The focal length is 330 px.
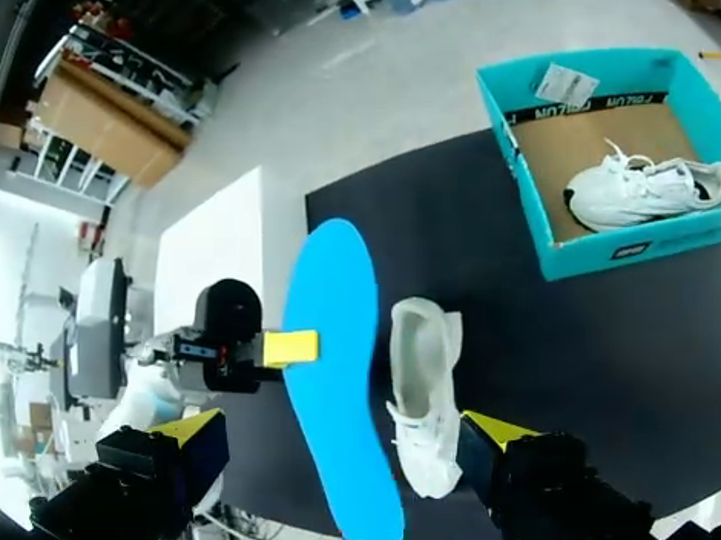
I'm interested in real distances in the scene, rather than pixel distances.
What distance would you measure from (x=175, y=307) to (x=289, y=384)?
508mm

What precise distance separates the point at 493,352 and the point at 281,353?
0.33 meters

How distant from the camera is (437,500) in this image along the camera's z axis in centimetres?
40.2

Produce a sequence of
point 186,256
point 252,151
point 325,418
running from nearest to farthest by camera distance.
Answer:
point 325,418 < point 186,256 < point 252,151

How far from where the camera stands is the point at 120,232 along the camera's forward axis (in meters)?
3.33

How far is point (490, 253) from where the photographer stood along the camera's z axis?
18.71 inches

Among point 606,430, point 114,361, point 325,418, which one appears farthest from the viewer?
point 114,361

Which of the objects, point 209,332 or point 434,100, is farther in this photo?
point 434,100

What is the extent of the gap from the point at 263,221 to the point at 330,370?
375mm

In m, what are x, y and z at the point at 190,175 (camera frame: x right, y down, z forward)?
(-1.516, -0.891, 2.583)

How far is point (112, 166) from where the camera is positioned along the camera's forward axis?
2599 mm

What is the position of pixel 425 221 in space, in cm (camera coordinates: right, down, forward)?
(11.1, -8.3, 54.2)

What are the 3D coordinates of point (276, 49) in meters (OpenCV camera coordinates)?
(-0.749, -2.122, 2.510)

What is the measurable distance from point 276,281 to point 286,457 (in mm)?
354

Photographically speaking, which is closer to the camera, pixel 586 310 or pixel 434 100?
pixel 586 310

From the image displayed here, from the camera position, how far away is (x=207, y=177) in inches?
94.32

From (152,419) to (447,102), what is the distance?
5.680 feet

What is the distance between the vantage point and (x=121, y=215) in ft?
11.33

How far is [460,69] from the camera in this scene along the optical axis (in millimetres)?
1496

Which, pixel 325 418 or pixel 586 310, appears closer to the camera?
pixel 325 418

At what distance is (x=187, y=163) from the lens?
268.3cm

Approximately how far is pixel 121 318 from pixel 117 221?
3291 mm

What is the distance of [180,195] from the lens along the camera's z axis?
102.03 inches
